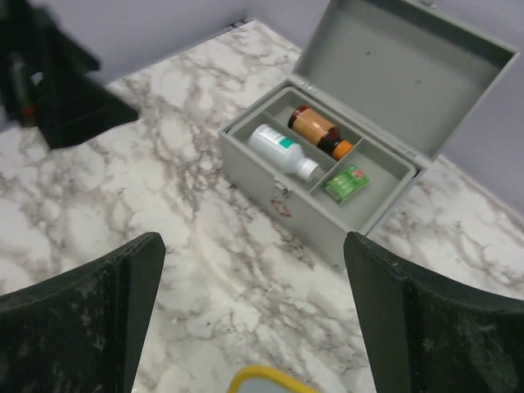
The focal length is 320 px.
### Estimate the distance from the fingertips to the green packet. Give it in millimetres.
324

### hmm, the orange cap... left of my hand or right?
right

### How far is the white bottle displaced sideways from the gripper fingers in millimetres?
right: 34

